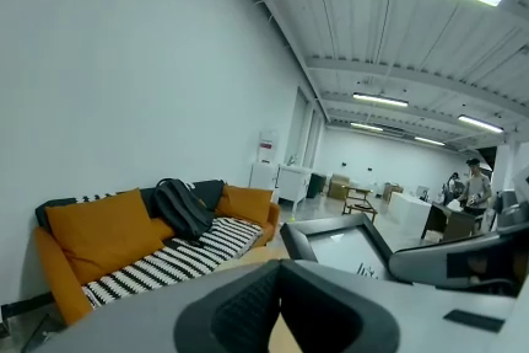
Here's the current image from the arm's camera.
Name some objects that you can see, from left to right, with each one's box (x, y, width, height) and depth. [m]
1. black and white striped blanket: [82, 218, 181, 91], 1.232 m
2. black backpack: [152, 178, 62, 62], 1.142 m
3. orange pillow: [216, 184, 56, 42], 1.676 m
4. white cabinet: [249, 162, 30, 29], 2.447 m
5. white cabinet: [277, 165, 35, 42], 3.376 m
6. gray picture frame: [280, 214, 113, 54], 0.144 m
7. white cabinet: [388, 192, 43, 43], 3.463 m

